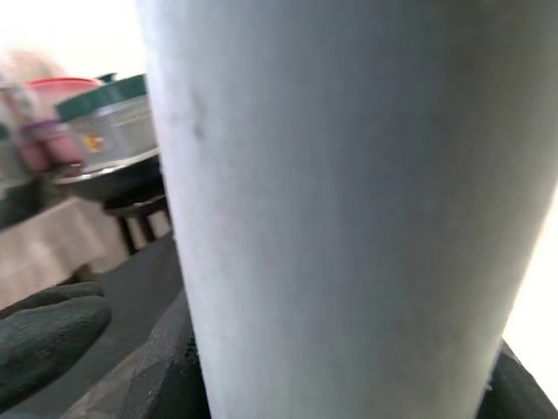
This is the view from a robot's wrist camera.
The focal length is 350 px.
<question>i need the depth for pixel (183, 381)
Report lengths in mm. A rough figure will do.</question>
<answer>Roughly 64 mm.</answer>
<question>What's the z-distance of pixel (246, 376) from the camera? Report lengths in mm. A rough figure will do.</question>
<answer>Around 61 mm.</answer>
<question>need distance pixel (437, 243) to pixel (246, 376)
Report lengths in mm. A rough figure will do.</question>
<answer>They're about 39 mm apart.</answer>
